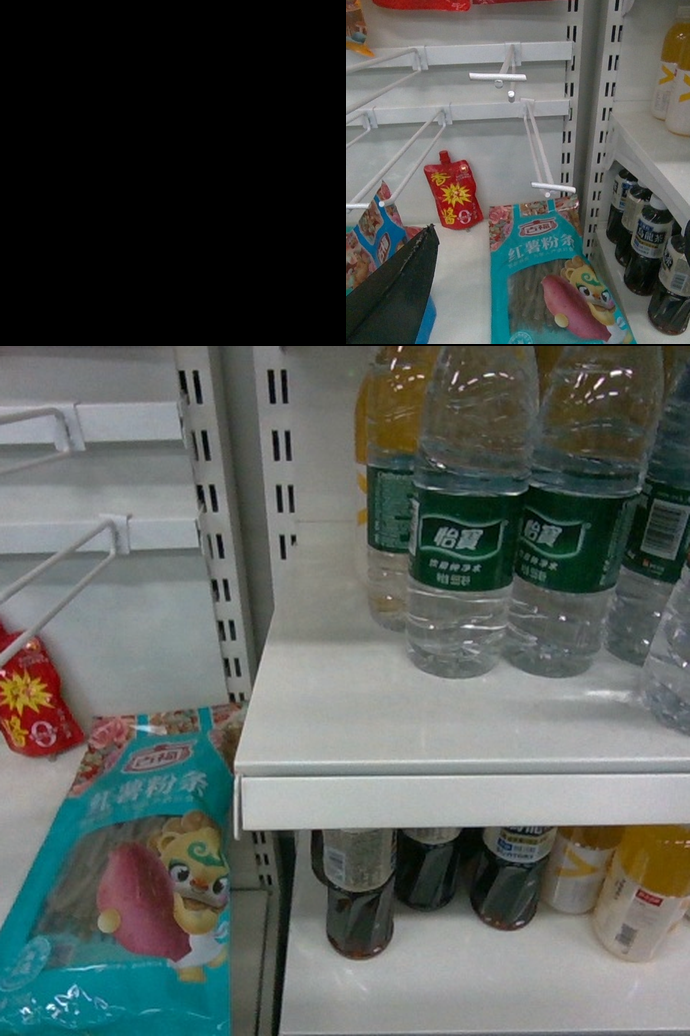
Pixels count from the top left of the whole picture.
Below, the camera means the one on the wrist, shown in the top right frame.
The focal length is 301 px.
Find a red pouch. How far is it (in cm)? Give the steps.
Location: (452, 198)
Opposite edges: (433, 196), (475, 182)
Apparent span = sqrt((475 - 433)**2 + (196 - 182)**2) = 44 px
Actual span ~ 9.3 cm
Depth = focal length * actual span / apparent span = 301 * 9.3 / 44 = 63.6 cm
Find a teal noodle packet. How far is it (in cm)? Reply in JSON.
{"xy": [548, 285], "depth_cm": 46.6}
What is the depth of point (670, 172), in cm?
38.1
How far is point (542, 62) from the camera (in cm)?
52.3
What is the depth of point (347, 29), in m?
0.416
